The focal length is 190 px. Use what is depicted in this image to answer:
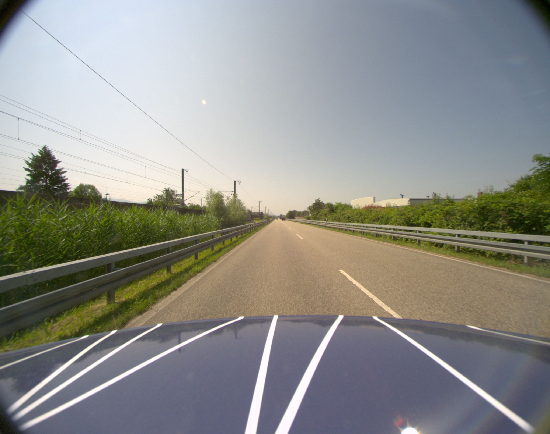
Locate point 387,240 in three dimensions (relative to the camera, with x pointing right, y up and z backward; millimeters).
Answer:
(6954, -1315, -12094)

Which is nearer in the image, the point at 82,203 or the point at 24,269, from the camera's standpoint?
the point at 24,269

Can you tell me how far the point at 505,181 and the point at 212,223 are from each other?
56.9 feet

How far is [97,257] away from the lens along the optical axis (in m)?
5.28

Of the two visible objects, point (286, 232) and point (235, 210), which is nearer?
point (286, 232)

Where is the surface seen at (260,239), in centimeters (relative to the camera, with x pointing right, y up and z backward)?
(-119, -158, -1503)

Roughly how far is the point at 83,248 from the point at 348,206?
1155 inches

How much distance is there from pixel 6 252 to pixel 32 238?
26.6 inches

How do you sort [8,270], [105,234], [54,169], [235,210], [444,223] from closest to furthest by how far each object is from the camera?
[8,270] < [105,234] < [444,223] < [235,210] < [54,169]

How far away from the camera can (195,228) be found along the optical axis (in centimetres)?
1193

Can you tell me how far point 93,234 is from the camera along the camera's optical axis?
5429 mm

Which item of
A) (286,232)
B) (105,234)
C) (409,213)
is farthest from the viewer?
(286,232)

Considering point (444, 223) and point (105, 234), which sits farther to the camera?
point (444, 223)

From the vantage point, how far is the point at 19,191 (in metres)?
49.8

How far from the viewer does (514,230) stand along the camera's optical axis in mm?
6852

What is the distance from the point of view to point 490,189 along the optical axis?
1090cm

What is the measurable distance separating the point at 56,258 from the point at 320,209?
3338 centimetres

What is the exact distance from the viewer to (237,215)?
73.9 feet

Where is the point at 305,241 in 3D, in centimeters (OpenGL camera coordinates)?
(199, -148, -1290)

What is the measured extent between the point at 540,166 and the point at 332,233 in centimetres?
1258

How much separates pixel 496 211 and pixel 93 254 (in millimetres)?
13734

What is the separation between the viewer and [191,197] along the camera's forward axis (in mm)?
45877
